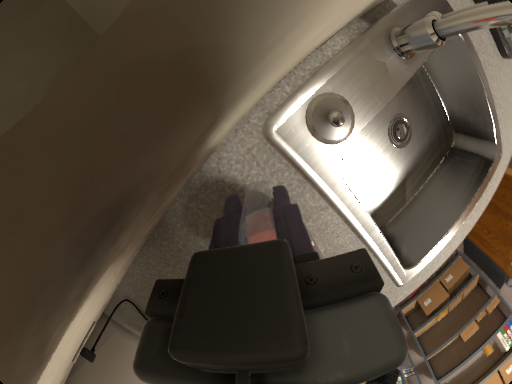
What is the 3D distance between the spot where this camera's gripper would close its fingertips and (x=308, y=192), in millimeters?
123

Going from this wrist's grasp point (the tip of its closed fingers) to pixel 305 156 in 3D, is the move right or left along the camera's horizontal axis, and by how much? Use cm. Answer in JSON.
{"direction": "right", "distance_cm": 6.1}

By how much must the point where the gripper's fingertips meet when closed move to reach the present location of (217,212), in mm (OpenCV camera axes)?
(-58, 19, 113)

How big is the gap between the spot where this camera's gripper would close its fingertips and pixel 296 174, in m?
0.110

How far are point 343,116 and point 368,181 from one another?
0.305 m

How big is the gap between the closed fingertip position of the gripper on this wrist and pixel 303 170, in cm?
11.0

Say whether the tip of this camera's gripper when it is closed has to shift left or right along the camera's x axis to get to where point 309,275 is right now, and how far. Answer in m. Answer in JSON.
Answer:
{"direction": "right", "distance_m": 0.017}

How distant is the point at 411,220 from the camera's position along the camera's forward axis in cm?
40.9

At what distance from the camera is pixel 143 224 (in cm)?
13.3

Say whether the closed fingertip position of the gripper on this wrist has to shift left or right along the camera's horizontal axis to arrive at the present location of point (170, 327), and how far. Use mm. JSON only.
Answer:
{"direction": "left", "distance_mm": 33}

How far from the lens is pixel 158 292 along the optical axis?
6.9 centimetres

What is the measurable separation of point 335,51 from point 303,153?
0.485 ft

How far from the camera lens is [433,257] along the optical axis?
31.5 centimetres

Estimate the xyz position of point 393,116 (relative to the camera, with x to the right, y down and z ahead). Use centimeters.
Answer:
(34.1, -18.7, 36.3)

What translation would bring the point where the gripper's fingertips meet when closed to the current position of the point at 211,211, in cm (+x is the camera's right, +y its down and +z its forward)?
(-6.6, 1.8, 11.3)

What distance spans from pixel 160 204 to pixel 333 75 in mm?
244

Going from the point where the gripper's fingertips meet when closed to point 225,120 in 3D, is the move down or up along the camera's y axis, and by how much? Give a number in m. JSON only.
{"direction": "up", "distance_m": 0.057}

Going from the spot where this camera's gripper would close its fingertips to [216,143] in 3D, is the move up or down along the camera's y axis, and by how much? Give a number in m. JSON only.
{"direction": "up", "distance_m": 0.063}

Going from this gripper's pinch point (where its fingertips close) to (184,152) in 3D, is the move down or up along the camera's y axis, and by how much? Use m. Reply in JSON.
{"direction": "up", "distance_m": 0.029}

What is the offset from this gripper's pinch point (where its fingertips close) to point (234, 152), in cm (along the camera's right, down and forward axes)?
(-3.0, -6.0, 8.1)
